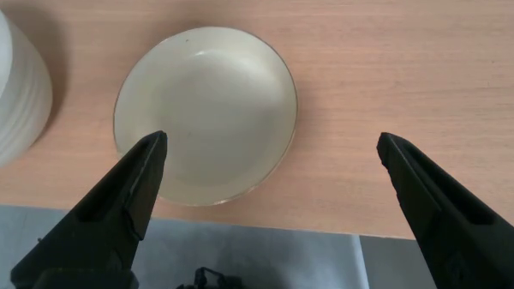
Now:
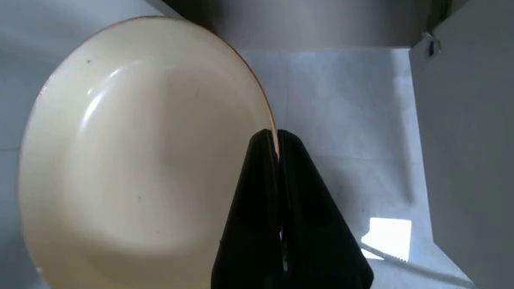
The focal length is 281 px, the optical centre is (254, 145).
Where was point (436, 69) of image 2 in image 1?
[374, 242]
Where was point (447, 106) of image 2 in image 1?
[383, 270]
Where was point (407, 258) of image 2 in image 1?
out of view
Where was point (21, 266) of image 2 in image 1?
out of view
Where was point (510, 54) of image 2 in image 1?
[402, 260]
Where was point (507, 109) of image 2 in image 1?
out of view
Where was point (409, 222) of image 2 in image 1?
out of view
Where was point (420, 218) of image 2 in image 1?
out of view
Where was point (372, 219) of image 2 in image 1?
out of view
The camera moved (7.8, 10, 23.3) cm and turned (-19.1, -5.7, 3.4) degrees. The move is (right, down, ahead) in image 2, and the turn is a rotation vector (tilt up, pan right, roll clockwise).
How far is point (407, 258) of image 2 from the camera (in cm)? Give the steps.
Same point in image 1: out of view, so can't triangulate
Estimated depth ≈ 69.1 cm
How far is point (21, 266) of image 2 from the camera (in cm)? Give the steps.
Same point in image 1: out of view, so can't triangulate
Estimated depth ≈ 63.5 cm
